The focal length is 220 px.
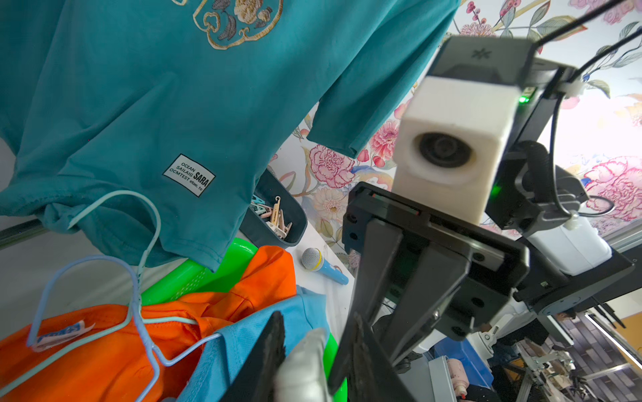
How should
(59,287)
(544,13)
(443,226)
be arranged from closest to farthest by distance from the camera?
(443,226) → (59,287) → (544,13)

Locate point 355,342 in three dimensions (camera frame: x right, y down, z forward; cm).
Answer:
(1.3, 4.8, 8.0)

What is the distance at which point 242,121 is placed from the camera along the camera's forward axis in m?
0.271

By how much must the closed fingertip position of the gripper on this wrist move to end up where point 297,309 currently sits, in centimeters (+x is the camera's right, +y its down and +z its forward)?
(-2.8, 9.6, 21.6)

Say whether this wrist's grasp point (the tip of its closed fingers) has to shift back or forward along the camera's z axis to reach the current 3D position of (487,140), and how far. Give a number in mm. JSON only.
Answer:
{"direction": "back", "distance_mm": 31}

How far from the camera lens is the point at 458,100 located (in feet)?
0.218

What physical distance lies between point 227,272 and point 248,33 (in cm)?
27.9

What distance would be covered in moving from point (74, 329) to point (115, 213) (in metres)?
0.091

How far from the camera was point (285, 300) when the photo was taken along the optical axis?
30.8 cm

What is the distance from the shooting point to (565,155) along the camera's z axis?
1.862 ft

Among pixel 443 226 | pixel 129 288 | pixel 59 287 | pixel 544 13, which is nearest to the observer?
pixel 443 226

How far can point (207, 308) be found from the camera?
0.902ft

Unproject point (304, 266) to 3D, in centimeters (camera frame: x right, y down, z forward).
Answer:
(-3.4, 16.3, 55.7)

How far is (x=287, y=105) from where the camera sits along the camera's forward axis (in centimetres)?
26.9

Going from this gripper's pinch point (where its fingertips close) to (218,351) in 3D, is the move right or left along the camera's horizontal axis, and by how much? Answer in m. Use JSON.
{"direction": "left", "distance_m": 0.096}

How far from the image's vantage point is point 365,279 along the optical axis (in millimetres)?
110

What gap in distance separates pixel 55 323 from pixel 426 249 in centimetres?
23.3

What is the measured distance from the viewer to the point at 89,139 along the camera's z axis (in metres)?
0.228

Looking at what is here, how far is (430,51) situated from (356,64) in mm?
85

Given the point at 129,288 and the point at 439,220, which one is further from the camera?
the point at 129,288

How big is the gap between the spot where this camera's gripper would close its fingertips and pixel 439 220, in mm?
81

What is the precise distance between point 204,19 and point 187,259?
253mm

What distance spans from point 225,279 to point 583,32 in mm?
878

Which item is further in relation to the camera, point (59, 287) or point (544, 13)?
point (544, 13)

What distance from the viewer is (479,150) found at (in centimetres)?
6.8

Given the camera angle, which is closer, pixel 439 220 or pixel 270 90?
pixel 439 220

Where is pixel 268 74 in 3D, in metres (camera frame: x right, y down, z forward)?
(-0.058, -0.134, 0.265)
